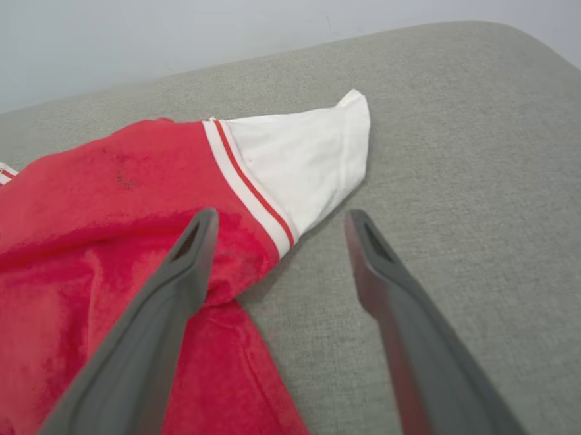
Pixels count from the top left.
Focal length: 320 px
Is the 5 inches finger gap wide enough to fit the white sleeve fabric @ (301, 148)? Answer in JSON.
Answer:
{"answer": true}
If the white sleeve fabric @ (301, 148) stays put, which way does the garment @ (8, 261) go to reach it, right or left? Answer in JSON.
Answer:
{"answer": "right"}
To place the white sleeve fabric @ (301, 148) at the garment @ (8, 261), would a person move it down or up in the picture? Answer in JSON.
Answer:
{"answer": "down"}
